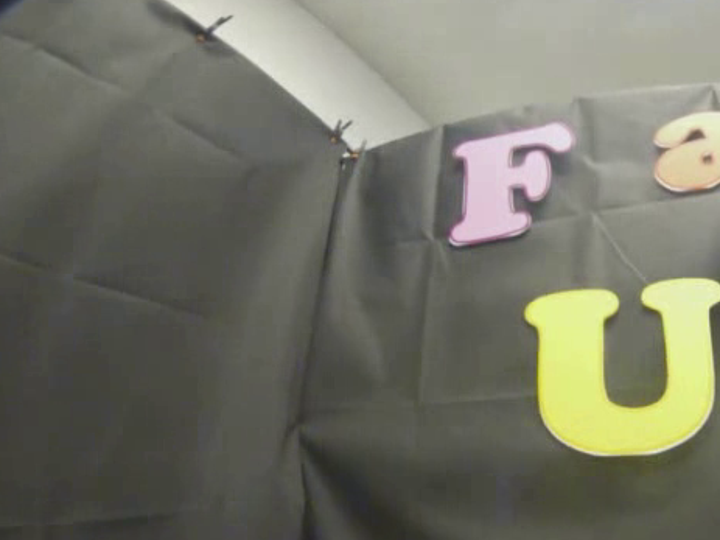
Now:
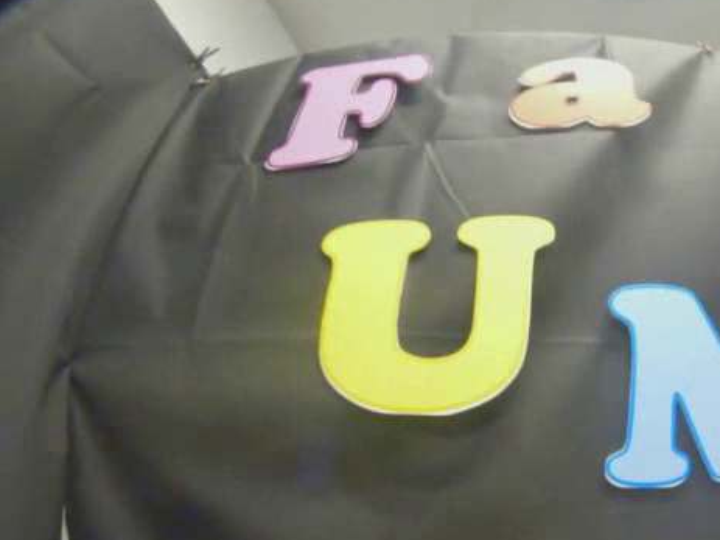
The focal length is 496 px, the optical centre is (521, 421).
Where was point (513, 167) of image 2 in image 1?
[673, 229]
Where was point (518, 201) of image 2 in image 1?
[684, 262]
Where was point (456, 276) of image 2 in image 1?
[646, 335]
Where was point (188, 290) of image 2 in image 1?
[405, 357]
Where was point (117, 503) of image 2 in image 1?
out of view
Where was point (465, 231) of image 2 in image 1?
[647, 295]
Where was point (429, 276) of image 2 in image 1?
[623, 337]
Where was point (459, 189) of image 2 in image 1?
[631, 254]
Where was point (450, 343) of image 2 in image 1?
[650, 394]
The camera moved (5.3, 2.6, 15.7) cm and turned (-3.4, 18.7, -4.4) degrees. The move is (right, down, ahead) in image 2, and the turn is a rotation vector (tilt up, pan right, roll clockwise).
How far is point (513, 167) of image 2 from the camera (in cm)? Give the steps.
Same point in image 1: (673, 229)
Lens distortion: too large to triangulate
Depth by eye ≈ 74.1 cm
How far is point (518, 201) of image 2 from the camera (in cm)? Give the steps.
Same point in image 1: (684, 262)
Lens distortion: too large to triangulate
Depth by eye ≈ 73.3 cm
